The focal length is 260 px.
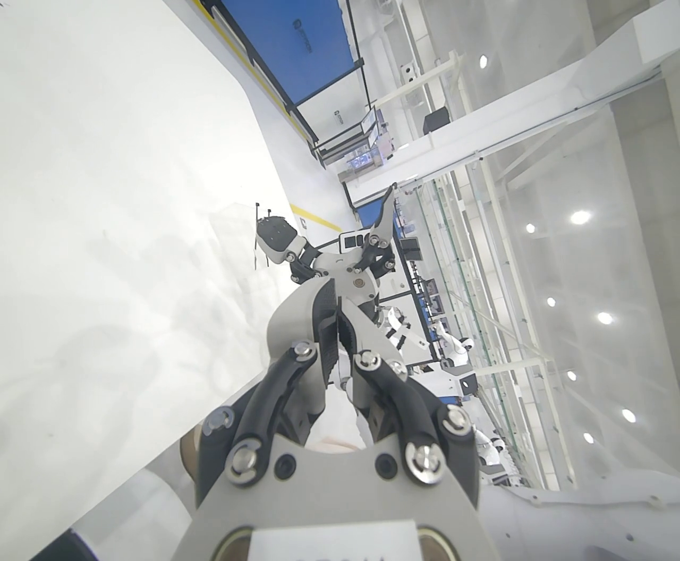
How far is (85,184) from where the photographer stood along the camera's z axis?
19.0cm

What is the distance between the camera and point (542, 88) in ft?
8.637

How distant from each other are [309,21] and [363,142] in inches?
65.70

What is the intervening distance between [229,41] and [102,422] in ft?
8.944

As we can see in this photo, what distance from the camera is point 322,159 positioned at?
351.9 cm

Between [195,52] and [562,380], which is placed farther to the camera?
[562,380]

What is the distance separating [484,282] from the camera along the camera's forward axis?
4.520 m

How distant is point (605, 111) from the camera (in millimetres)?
2411

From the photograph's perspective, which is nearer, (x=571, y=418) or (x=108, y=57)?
(x=108, y=57)

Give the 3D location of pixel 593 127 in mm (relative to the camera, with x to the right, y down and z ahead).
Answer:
(2834, -1877, 2532)

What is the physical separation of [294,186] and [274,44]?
116.1 centimetres

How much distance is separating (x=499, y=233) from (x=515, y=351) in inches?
89.59

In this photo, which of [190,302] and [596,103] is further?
[596,103]

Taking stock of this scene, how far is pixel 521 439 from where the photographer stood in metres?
4.444

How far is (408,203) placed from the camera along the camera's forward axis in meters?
4.634

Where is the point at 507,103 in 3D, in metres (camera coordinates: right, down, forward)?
(2.111, -2.394, 2.906)

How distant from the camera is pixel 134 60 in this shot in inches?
10.71
